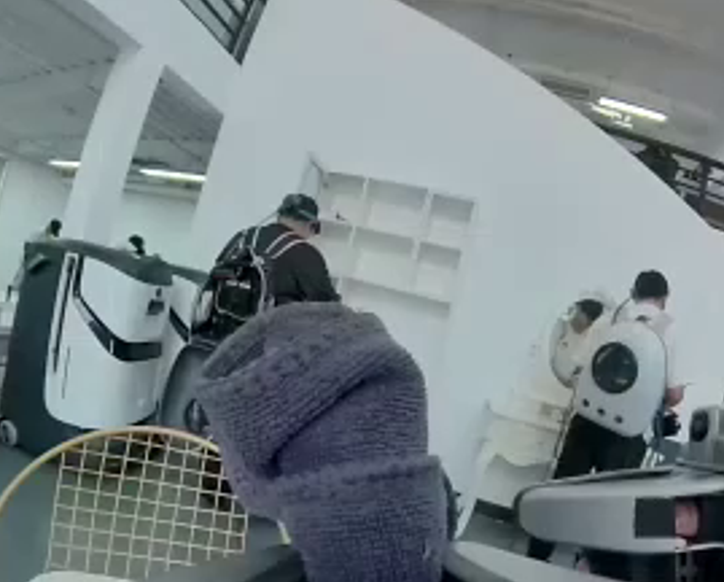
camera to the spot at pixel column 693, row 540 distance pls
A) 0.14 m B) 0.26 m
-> A
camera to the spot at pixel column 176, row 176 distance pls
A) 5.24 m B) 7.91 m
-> A
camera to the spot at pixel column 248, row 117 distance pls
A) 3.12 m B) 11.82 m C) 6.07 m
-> A
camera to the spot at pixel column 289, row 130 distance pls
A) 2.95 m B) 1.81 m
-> A
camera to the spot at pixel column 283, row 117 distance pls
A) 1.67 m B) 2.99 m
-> B
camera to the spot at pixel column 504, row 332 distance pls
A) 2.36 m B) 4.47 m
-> A
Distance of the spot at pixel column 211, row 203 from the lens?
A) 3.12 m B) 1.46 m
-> A
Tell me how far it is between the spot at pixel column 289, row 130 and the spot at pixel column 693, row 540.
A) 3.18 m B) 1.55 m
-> A
